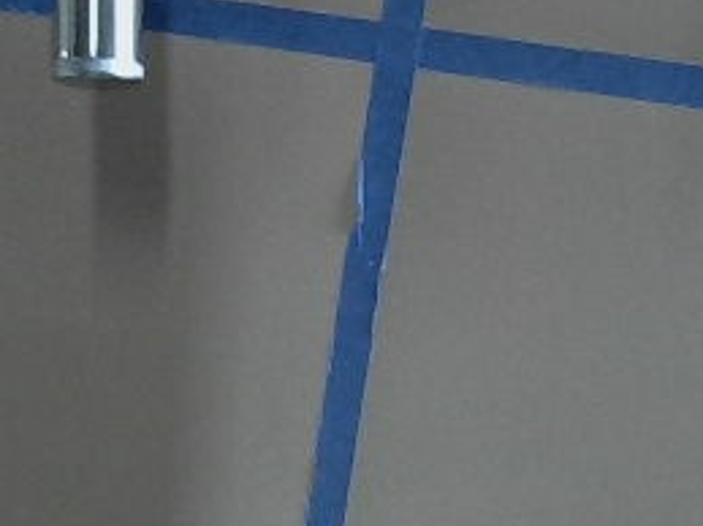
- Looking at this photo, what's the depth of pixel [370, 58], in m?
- Roughly 0.31 meters from the viewpoint.
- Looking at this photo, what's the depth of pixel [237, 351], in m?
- Roughly 0.32 meters from the viewpoint.
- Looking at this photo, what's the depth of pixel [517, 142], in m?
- Roughly 0.31 meters from the viewpoint.
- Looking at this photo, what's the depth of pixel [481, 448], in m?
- Roughly 0.32 meters from the viewpoint.
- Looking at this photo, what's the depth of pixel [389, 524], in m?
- Roughly 0.32 meters from the viewpoint.
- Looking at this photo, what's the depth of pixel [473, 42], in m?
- Roughly 0.30 meters from the viewpoint.
